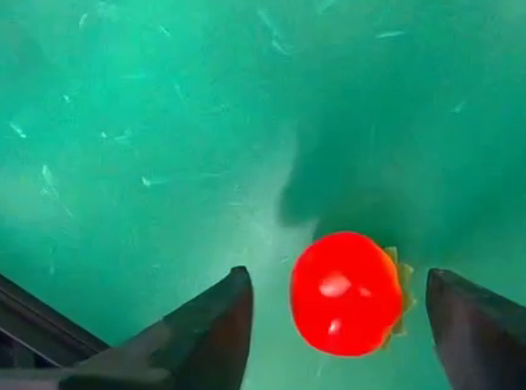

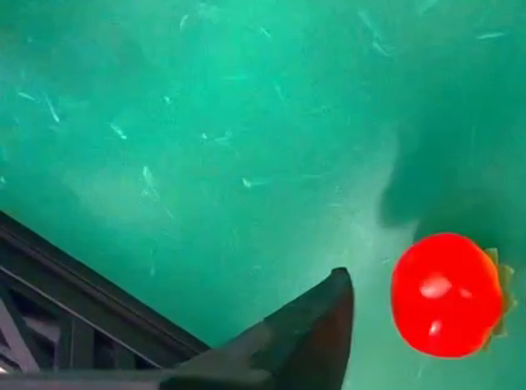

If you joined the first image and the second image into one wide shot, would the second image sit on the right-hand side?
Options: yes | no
no
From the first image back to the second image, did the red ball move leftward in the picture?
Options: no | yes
no
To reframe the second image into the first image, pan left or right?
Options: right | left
right
